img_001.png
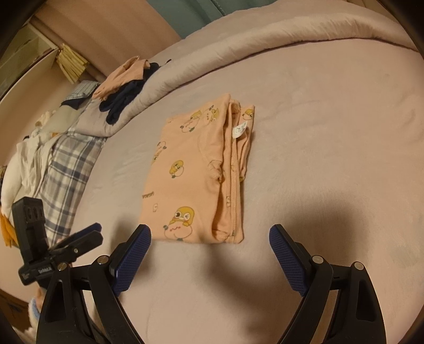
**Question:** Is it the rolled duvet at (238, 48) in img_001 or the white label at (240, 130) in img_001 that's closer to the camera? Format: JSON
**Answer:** {"estimate": "white label"}

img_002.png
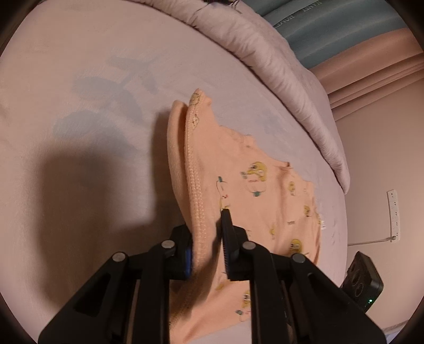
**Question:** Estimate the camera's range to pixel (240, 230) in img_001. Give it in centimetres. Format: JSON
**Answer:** {"estimate_cm": 15.7}

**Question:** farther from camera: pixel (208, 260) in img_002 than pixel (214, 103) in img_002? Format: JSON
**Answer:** {"estimate": false}

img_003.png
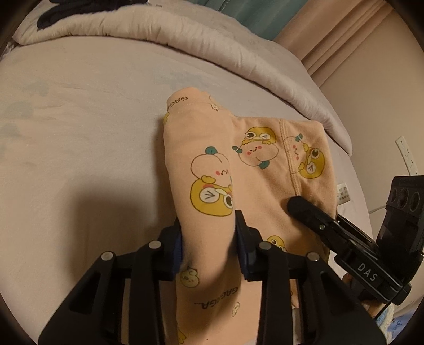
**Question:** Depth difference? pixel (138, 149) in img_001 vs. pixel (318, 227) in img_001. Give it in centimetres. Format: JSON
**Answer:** {"estimate_cm": 29.4}

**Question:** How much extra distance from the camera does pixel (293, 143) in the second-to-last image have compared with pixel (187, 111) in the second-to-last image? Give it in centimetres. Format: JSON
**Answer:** {"estimate_cm": 22.2}

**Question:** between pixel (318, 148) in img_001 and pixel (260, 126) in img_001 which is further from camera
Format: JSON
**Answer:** {"estimate": "pixel (260, 126) in img_001"}

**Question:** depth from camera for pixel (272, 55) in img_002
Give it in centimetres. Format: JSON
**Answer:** {"estimate_cm": 28.8}

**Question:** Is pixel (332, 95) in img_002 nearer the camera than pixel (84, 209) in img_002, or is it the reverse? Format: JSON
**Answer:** {"estimate": "pixel (84, 209) in img_002"}

